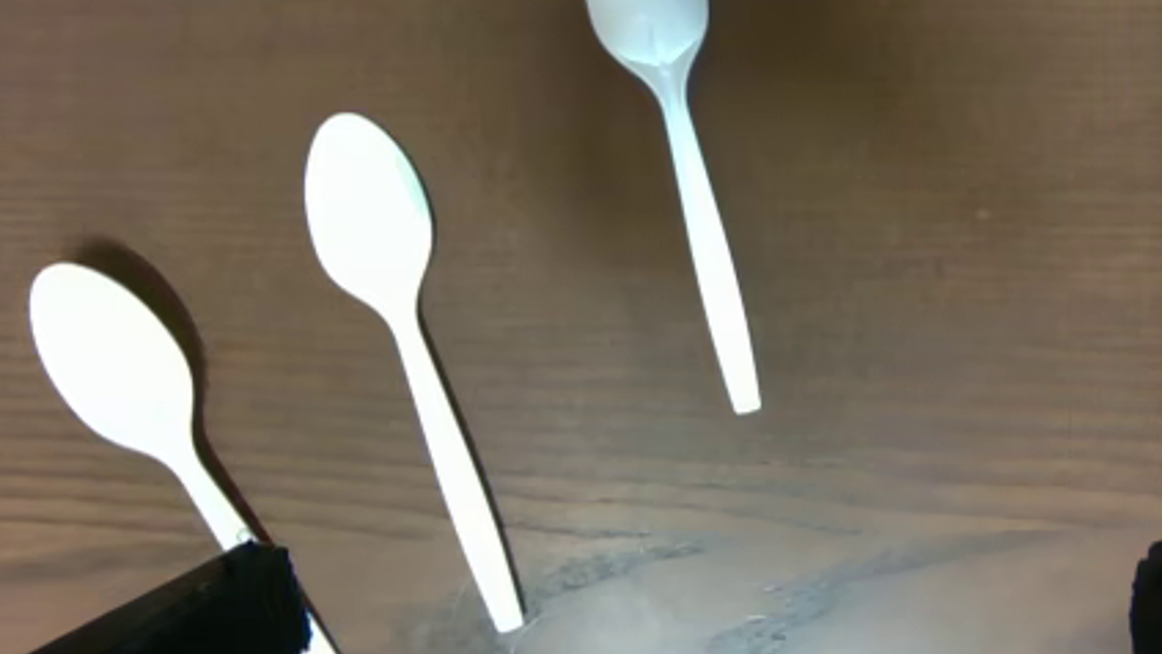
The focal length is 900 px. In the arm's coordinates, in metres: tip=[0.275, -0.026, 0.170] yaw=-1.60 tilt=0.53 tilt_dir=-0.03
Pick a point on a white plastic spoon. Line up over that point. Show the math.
White plastic spoon: pixel (108, 347)
Spot straight below the gripper: (697, 436)
Error right in the image ~ -0.180 m
Error up in the image ~ 0.025 m
Image right, in the arm's axes = (cos(yaw), sin(yaw)) = (cos(-1.60), sin(-1.60)) = (-0.029, -1.000)
Image up, in the arm's axes = (-sin(yaw), cos(yaw)) = (1.000, -0.029)
Move = error right * image right + error up * image up = -0.180 * (-0.029, -1.000) + 0.025 * (1.000, -0.029) = (0.030, 0.179) m
Target = tip + move = (0.275, -0.026) + (0.030, 0.179) = (0.305, 0.153) m
Distance to move = sqrt(0.030**2 + 0.179**2) = 0.181 m
Lined up to begin with (within 0.02 m)? 0.181 >= 0.02, so no
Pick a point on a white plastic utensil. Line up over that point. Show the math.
White plastic utensil: pixel (372, 223)
Spot straight below the gripper: (697, 436)
Error right in the image ~ -0.102 m
Error up in the image ~ 0.064 m
Image right, in the arm's axes = (cos(yaw), sin(yaw)) = (cos(-1.60), sin(-1.60)) = (-0.029, -1.000)
Image up, in the arm's axes = (-sin(yaw), cos(yaw)) = (1.000, -0.029)
Move = error right * image right + error up * image up = -0.102 * (-0.029, -1.000) + 0.064 * (1.000, -0.029) = (0.067, 0.100) m
Target = tip + move = (0.275, -0.026) + (0.067, 0.100) = (0.342, 0.074) m
Distance to move = sqrt(0.067**2 + 0.100**2) = 0.120 m
Lined up to begin with (within 0.02 m)? 0.120 >= 0.02, so no
